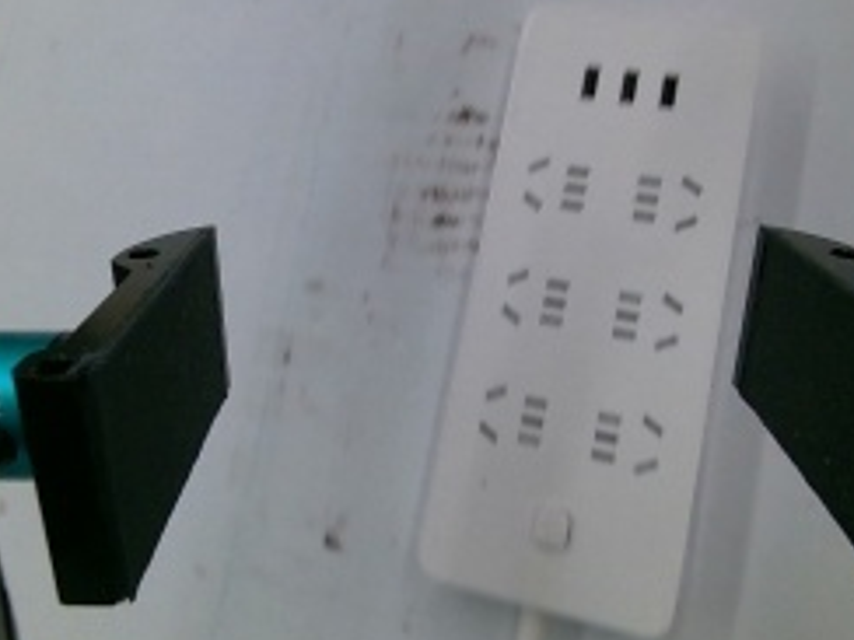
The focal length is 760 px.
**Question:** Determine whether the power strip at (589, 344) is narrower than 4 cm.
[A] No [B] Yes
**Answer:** [A]

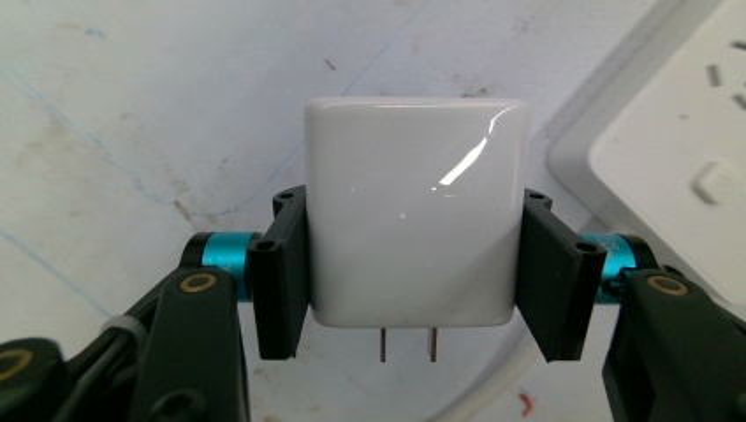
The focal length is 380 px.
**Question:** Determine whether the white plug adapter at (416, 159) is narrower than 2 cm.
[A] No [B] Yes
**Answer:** [A]

